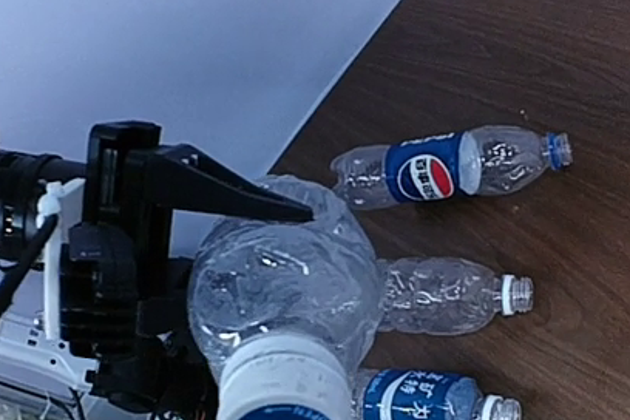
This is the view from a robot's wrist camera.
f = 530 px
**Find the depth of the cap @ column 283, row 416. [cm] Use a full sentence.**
From where the picture was taken, the cap @ column 283, row 416 is about 9.9 centimetres away.

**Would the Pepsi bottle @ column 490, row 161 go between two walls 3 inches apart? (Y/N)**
Y

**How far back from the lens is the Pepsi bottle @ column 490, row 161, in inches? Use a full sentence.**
In this image, the depth of the Pepsi bottle @ column 490, row 161 is roughly 17.2 inches.

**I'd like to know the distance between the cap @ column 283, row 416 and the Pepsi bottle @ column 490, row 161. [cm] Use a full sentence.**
From the cap @ column 283, row 416 to the Pepsi bottle @ column 490, row 161 it is 37.6 centimetres.

